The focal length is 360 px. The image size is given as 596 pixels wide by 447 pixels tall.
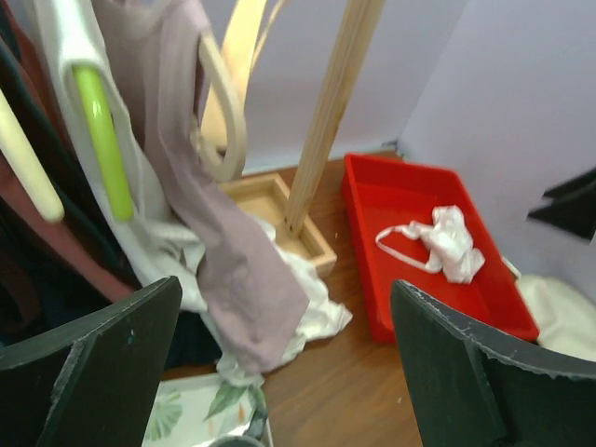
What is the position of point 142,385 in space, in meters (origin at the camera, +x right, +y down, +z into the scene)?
(-0.051, 0.050, 0.113)

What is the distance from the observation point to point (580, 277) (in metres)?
0.753

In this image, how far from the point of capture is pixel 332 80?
0.492 m

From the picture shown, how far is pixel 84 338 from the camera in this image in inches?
3.31

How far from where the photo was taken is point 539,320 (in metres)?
0.696

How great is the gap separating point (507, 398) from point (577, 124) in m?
0.834

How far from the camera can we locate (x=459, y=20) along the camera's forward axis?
0.844 meters

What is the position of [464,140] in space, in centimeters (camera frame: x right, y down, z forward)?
(40.3, -21.7, 90.9)

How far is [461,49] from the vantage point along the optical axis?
859 millimetres

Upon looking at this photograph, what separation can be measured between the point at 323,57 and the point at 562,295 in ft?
2.285

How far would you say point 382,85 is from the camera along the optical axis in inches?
34.68

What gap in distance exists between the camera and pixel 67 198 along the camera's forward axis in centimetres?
28.0

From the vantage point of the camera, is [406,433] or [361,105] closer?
[406,433]

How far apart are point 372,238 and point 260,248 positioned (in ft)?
1.020

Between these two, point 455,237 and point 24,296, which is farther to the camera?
point 455,237

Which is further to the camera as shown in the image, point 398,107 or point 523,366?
point 398,107

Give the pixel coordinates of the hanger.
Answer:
(241,42)
